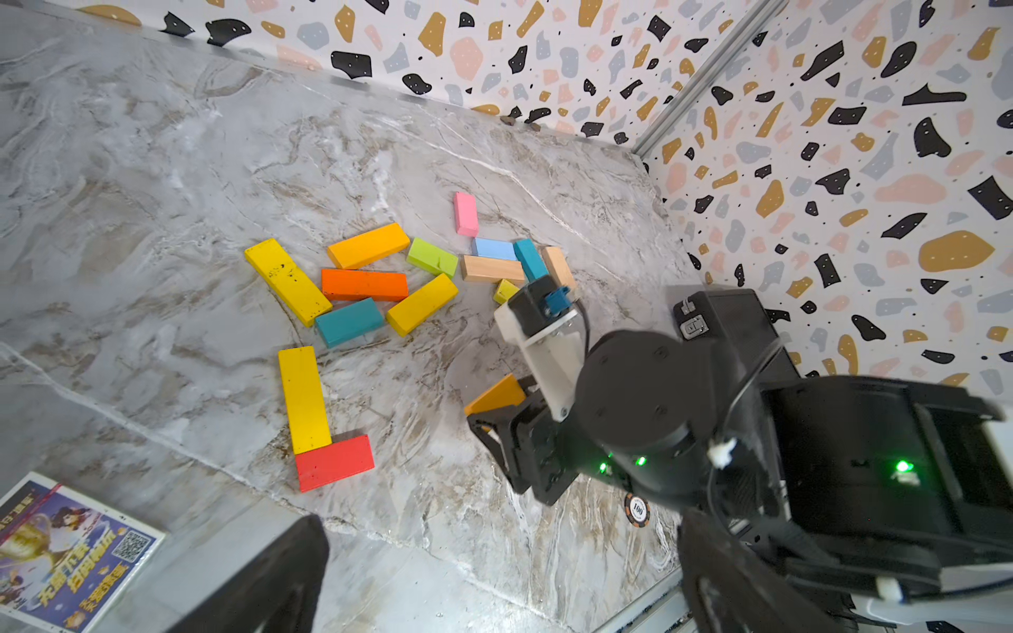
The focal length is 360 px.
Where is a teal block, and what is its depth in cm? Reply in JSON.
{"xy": [356, 319], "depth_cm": 37.1}
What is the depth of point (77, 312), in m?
0.286
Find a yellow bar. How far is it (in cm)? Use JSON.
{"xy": [430, 297], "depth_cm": 42.2}
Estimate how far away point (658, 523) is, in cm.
45.8
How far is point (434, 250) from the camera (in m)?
0.451
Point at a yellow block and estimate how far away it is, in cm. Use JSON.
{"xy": [269, 258], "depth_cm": 35.7}
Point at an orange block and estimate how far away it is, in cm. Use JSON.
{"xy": [343, 284], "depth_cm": 38.1}
